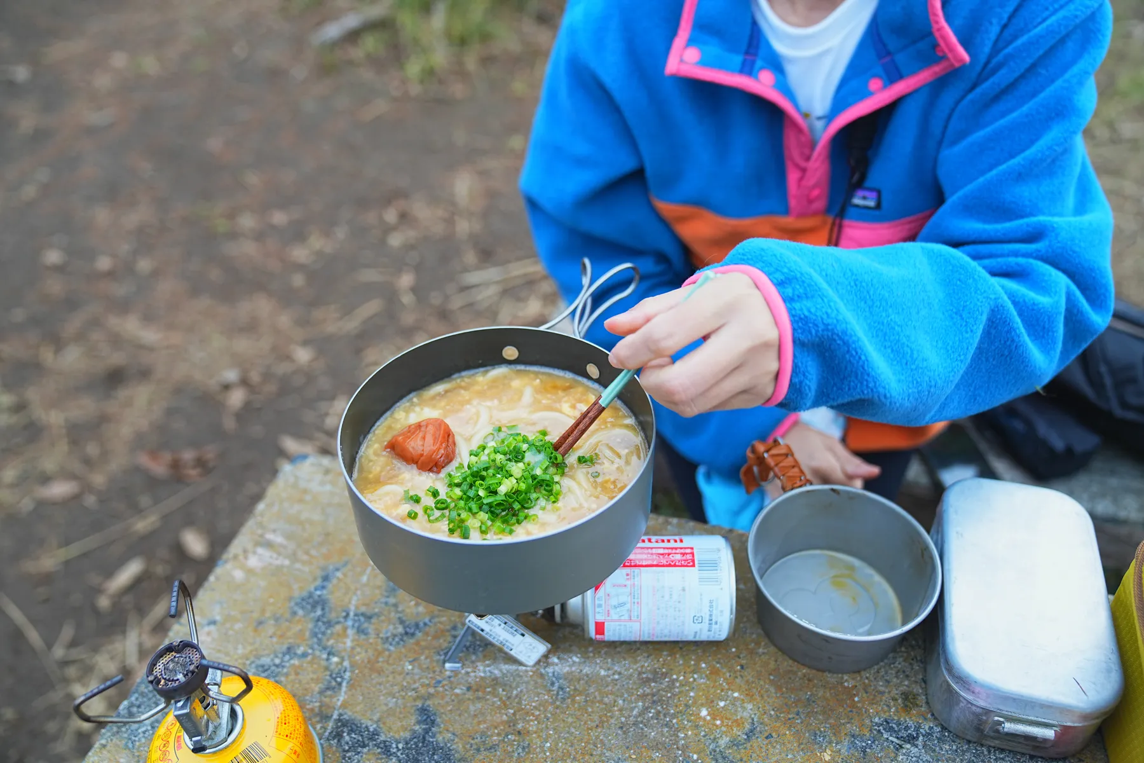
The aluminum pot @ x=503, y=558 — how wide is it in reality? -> Somewhere near 156 millimetres.
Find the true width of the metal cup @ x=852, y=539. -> Best guess: 111 millimetres.
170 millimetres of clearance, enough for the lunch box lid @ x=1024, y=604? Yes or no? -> Yes
